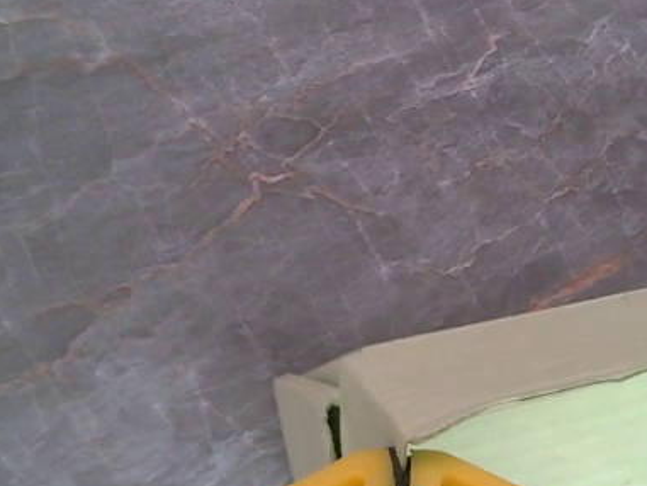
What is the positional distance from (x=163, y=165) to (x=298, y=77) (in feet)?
0.184

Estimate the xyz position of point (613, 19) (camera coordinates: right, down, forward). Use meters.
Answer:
(0.118, -0.091, 0.260)

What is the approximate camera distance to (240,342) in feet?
0.733

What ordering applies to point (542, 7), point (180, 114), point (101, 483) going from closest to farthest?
point (101, 483), point (180, 114), point (542, 7)

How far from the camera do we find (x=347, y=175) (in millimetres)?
236

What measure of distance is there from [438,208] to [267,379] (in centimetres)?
8.4

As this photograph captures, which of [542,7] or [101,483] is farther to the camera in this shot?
[542,7]

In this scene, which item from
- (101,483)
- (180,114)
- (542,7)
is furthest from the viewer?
(542,7)

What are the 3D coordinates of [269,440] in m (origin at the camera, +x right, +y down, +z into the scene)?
(-0.017, 0.064, 0.219)

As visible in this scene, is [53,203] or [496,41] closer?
[53,203]

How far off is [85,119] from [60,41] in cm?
2.9

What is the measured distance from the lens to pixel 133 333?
220 millimetres

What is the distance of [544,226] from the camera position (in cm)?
24.2

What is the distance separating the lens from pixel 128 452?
214 millimetres

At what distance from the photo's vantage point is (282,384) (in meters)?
0.207

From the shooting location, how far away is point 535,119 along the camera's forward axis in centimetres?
24.8

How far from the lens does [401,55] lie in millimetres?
246

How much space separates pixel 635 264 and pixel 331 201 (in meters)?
0.118

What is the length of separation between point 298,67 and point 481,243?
9.1 cm

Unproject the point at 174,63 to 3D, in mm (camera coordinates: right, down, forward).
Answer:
(-51, -62, 236)

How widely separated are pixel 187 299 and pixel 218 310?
0.034 feet

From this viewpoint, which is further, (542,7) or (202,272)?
(542,7)

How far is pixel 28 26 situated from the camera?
232 millimetres
